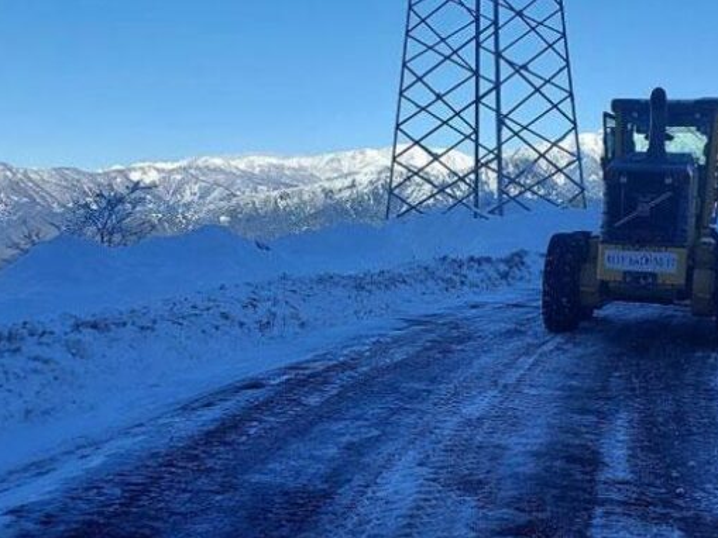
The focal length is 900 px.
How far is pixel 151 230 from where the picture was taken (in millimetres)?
37969

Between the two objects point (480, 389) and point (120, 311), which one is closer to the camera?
point (480, 389)

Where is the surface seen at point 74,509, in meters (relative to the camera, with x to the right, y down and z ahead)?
(-1.44, 1.21, 4.55)

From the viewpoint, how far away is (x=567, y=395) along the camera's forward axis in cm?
704

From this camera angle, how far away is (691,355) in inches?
349

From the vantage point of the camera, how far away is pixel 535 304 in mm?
12780

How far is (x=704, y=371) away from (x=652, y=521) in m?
4.17

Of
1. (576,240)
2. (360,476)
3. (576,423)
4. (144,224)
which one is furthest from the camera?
(144,224)

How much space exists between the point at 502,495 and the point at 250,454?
5.37 feet

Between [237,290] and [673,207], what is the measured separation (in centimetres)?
562

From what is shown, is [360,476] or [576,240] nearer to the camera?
[360,476]

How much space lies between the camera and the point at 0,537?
13.7ft

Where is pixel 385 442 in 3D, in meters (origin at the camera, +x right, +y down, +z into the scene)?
(0.17, 1.10, 5.67)

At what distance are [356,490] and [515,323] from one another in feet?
21.3

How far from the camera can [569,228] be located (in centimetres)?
2186

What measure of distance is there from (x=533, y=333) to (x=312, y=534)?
6.46 m

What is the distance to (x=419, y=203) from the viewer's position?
24.4 meters

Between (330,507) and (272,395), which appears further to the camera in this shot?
(272,395)

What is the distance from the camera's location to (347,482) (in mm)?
4913

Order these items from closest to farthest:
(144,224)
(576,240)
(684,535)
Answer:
(684,535), (576,240), (144,224)

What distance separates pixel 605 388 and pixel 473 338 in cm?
254

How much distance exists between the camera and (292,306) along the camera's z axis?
11.4 m

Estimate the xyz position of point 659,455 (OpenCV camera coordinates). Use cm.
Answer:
(181, 112, 538)
